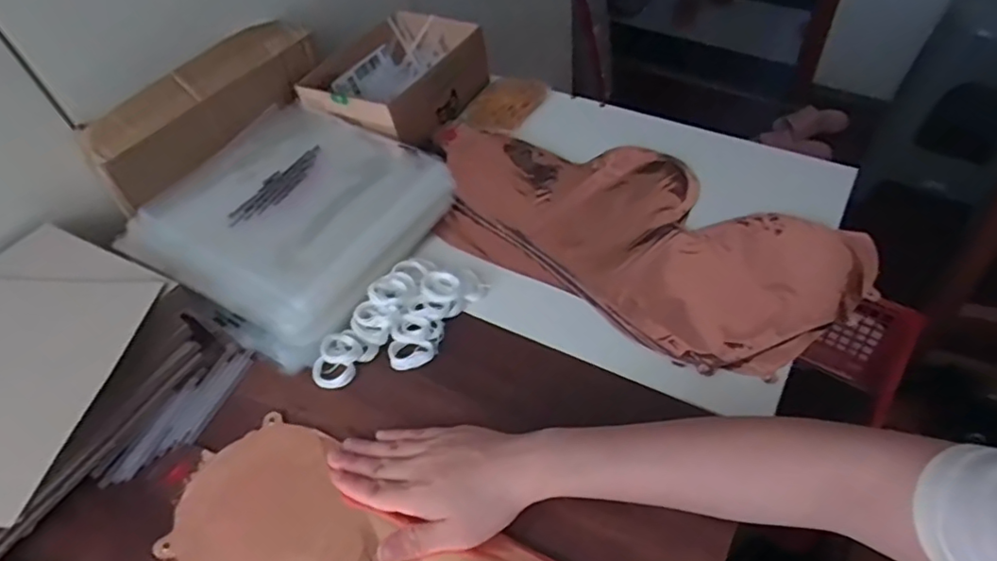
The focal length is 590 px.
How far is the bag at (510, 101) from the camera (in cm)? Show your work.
Opposite edges: (461, 120), (548, 90)
Real size ≈ 10.8 cm
Size in pixels = √((548 − 461)² + (120 − 90)²) = 92 px
Depth = focal length × real size ÷ size in pixels = 590 × 10.8 ÷ 92 = 69.3 cm
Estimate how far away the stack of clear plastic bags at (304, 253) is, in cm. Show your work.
Opposite edges: (420, 151), (243, 345)
Real size ≈ 25.1 cm
Size in pixels = √((420 − 243)² + (345 − 151)²) = 263 px
Depth = focal length × real size ÷ size in pixels = 590 × 25.1 ÷ 263 = 56.3 cm
